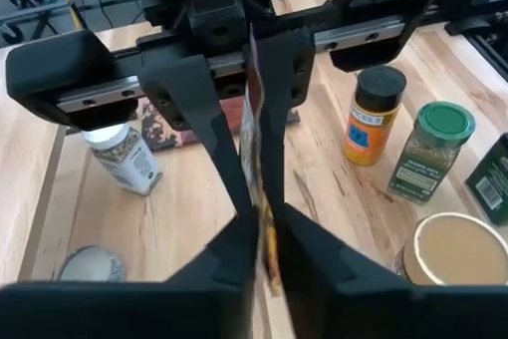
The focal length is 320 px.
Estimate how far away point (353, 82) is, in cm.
46.2
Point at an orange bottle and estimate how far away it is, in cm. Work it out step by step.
Pixel: (381, 81)
Opposite edges: (350, 108), (392, 121)
Size in the image = √((392 − 350)² + (121 − 108)²) = 44 px
Actual size ≈ 4.2 cm
Distance from the camera = focal length × actual size / size in the image = 320 × 4.2 / 44 = 30.5 cm
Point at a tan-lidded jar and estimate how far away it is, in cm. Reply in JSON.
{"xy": [454, 253], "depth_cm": 21.0}
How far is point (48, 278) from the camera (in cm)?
35.4
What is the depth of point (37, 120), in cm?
28.6
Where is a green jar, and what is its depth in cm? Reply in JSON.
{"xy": [443, 124], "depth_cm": 27.0}
